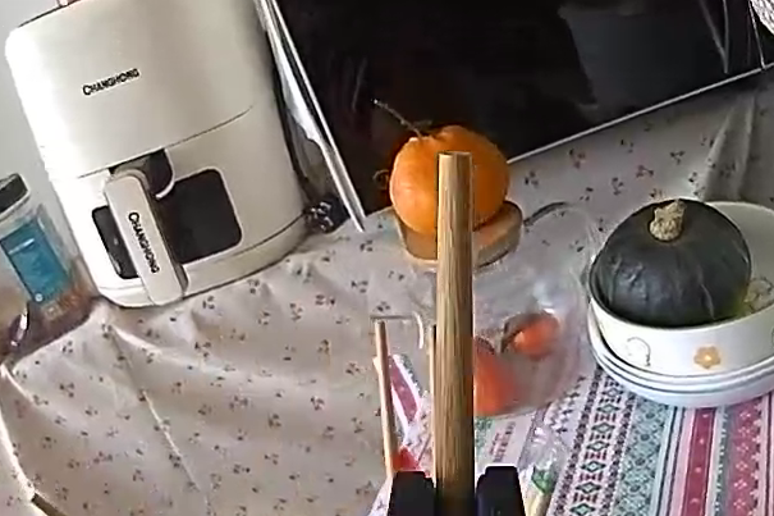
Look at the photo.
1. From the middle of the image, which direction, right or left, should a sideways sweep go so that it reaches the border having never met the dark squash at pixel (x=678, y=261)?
Left.
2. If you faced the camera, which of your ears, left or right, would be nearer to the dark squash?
Left.
